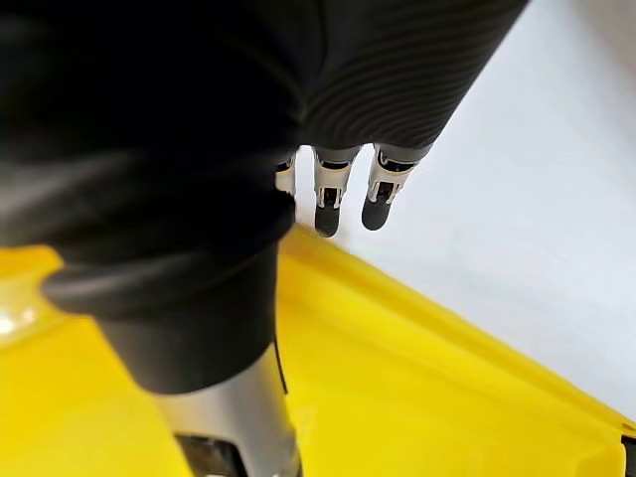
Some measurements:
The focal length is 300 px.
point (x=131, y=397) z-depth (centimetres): 13.5
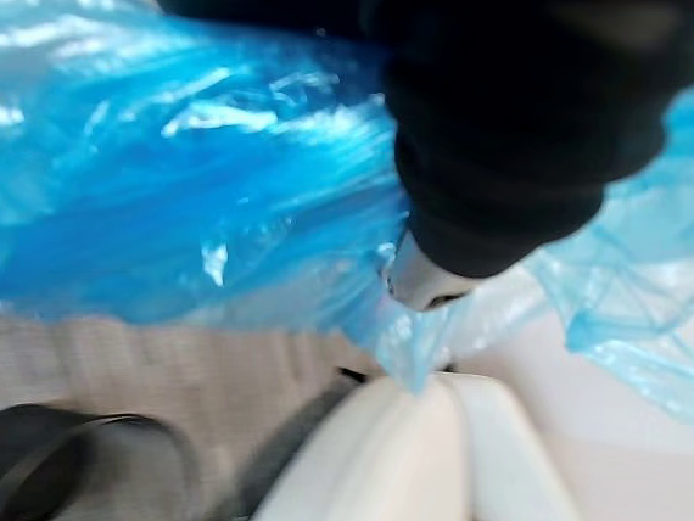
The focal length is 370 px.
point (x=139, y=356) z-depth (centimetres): 67.5
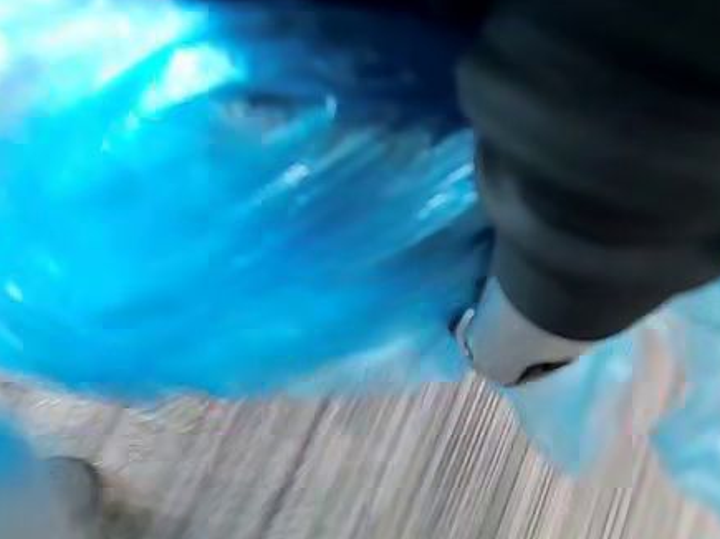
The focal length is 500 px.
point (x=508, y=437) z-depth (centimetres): 57.8
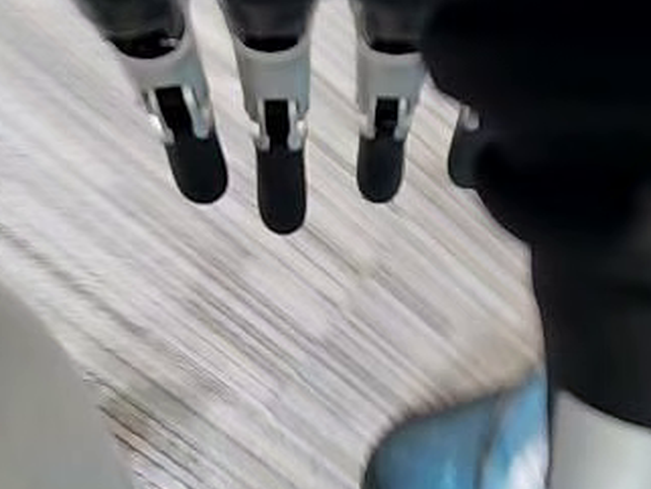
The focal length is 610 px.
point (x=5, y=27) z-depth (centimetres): 62.0
